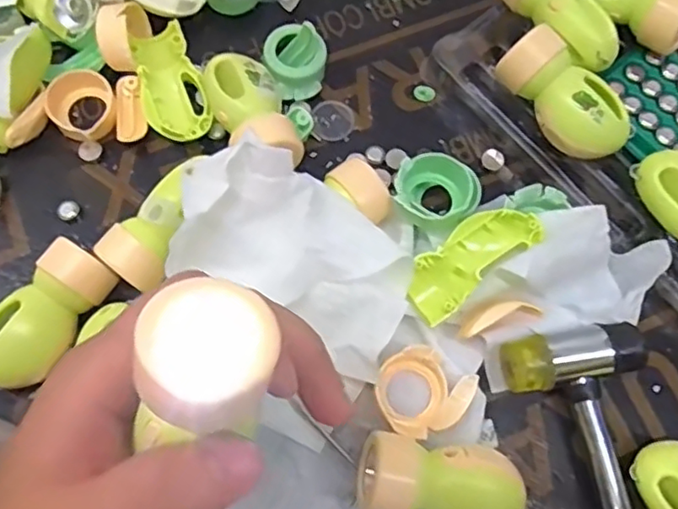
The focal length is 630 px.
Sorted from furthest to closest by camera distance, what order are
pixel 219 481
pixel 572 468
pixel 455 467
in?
1. pixel 572 468
2. pixel 455 467
3. pixel 219 481

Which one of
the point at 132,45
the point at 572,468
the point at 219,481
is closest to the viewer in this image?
the point at 219,481

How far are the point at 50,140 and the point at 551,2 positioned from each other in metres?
0.263

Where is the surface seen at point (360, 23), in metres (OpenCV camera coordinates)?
(0.012, -0.131, 0.354)

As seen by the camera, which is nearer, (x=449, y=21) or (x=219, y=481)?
(x=219, y=481)

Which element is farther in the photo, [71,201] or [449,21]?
[449,21]

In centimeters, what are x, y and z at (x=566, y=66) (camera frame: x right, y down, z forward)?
(10.8, -9.0, 29.9)

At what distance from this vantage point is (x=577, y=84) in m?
0.296

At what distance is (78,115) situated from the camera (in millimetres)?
333

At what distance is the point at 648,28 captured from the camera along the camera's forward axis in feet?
1.022

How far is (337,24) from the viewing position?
1.159 ft

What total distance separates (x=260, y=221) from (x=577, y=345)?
14.8 centimetres

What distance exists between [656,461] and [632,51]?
20.6 cm

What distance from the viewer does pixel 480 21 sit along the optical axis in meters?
0.348

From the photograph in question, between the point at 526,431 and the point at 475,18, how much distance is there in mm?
222

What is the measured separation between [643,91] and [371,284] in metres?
0.182

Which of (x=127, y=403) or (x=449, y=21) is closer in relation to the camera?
(x=127, y=403)

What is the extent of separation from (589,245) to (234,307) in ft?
0.619

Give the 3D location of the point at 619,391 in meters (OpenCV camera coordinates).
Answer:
(0.132, 0.065, 0.296)

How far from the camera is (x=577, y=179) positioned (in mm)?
326

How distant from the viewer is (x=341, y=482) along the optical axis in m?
0.278

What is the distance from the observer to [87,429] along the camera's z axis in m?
0.157

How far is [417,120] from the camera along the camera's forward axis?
0.337 metres
